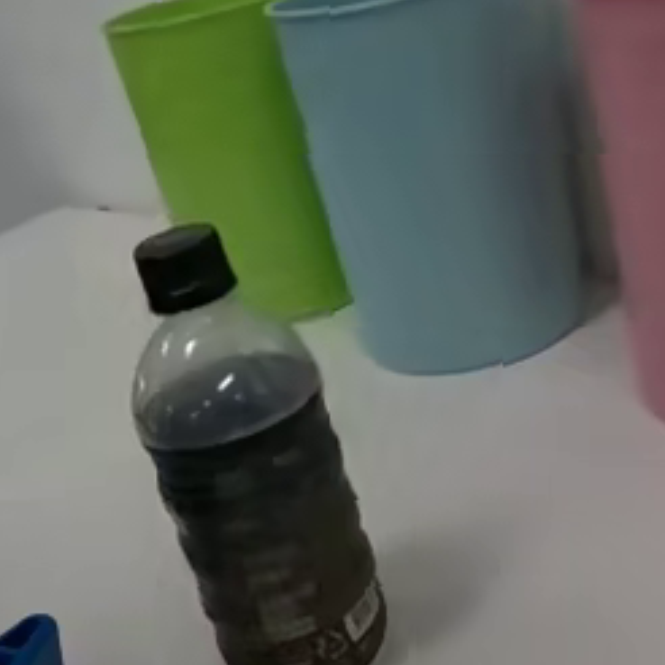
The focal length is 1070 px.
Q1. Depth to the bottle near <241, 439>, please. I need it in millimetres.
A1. Measured from the camera, the bottle near <241, 439> is 362 millimetres away.

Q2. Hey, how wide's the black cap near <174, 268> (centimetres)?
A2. The black cap near <174, 268> is roughly 2.8 centimetres across.

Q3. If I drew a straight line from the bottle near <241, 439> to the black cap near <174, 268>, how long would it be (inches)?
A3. The real-world distance between the bottle near <241, 439> and the black cap near <174, 268> is approximately 2.4 inches.

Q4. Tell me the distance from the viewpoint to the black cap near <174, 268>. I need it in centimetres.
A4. From where the picture was taken, the black cap near <174, 268> is about 35.4 centimetres away.

